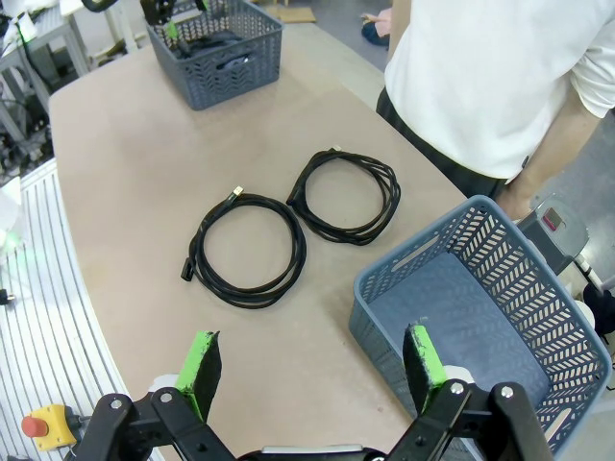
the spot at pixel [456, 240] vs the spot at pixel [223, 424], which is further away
I think the spot at pixel [456, 240].

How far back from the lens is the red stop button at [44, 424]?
I'd say 400 mm.

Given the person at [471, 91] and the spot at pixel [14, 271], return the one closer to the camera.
It's the person at [471, 91].

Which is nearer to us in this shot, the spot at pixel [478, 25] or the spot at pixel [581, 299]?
The spot at pixel [478, 25] is closest.

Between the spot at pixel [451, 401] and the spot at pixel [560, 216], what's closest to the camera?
It looks like the spot at pixel [451, 401] is nearer.

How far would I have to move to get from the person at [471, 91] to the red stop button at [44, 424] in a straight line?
It's about 895 mm.

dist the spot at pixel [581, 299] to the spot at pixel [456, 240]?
Looks like 1427 mm.

